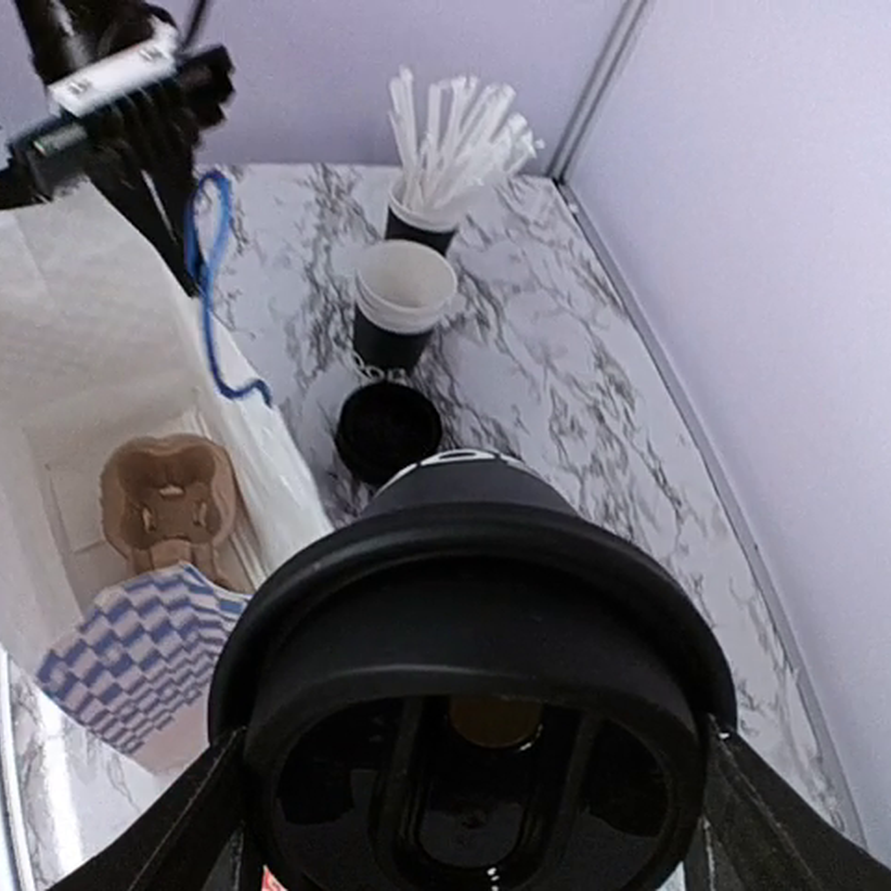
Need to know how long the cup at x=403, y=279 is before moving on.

Roughly 0.125 m at its longest.

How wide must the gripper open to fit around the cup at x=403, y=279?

Something like 0.075 m.

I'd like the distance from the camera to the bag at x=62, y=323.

Looks like 0.354 m.

